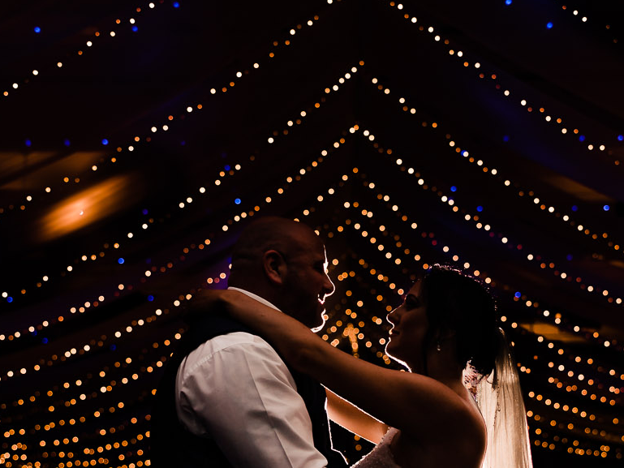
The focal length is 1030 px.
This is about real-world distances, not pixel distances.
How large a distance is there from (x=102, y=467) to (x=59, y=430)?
2.47 meters

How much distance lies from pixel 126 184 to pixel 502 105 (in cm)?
147

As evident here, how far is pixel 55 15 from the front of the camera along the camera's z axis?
3111 mm

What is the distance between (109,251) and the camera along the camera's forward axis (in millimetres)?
4485

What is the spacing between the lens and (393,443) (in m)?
2.28

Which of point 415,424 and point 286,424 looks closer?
point 286,424

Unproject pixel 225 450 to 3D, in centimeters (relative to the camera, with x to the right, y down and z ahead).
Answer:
(-14, 34, 161)

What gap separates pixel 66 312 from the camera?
507cm

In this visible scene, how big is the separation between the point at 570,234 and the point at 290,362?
112 inches

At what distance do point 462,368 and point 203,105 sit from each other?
1.71 meters

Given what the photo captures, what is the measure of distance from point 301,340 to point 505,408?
3.56 ft

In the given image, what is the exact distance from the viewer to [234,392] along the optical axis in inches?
62.7

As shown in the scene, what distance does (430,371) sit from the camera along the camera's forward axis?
232cm

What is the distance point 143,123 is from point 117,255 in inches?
39.5

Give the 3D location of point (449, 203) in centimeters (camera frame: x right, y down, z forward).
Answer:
(58, -13, 437)

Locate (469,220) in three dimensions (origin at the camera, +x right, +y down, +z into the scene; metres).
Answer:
(0.69, -0.06, 4.49)

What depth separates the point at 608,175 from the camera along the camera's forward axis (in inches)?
149

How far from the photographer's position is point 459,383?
2.30 m

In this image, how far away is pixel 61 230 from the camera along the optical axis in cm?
423
